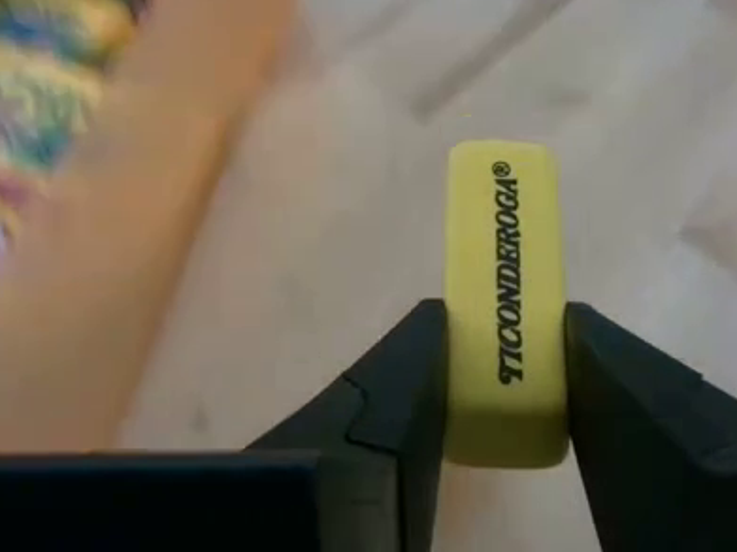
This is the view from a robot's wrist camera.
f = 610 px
up/down move to align with the yellow Ticonderoga block (tool frame): Up 10 mm
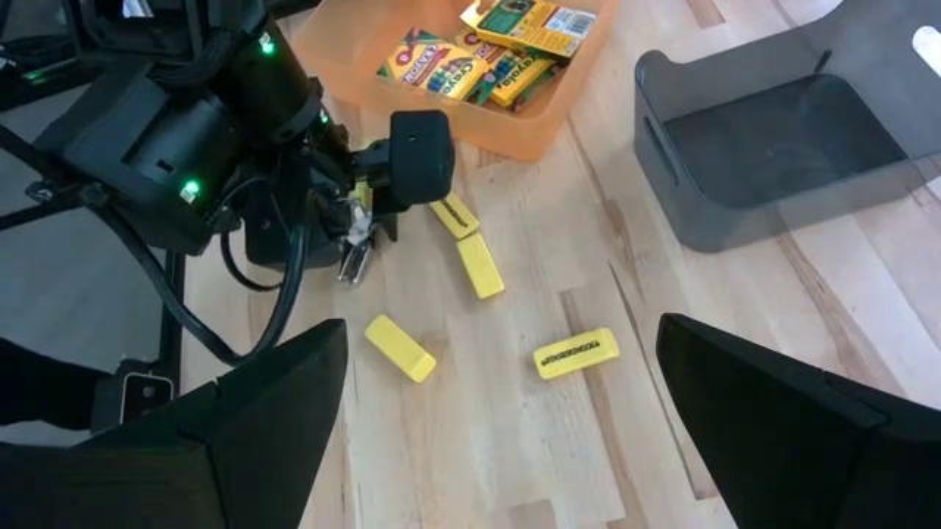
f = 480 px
up/down move to align with the yellow block at x=400, y=347 (tool frame): Down 129 mm
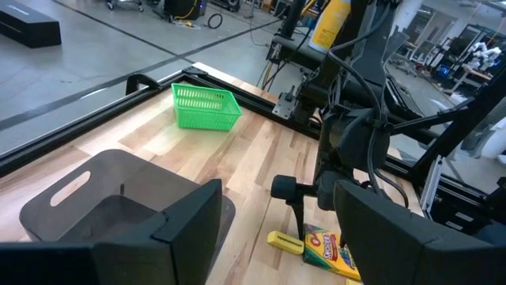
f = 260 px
up/down move to align with the yellow-green crayon box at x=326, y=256 (tool frame): Down 249 mm
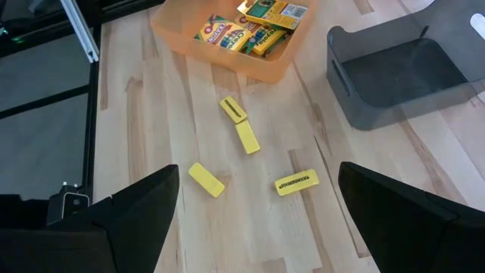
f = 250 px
up/down move to align with the yellow block at x=214, y=186 (tool frame): Down 136 mm
